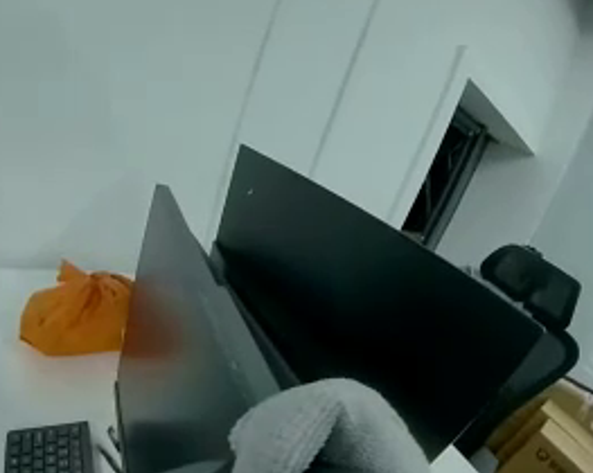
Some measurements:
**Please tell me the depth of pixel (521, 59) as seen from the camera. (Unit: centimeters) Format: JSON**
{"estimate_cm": 162.8}

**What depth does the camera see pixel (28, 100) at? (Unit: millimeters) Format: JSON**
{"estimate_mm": 650}

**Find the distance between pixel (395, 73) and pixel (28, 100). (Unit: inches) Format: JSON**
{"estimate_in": 45.4}

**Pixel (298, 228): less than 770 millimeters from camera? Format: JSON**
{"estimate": true}

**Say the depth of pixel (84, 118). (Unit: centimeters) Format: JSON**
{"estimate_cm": 74.6}

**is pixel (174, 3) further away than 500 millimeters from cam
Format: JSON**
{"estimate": true}

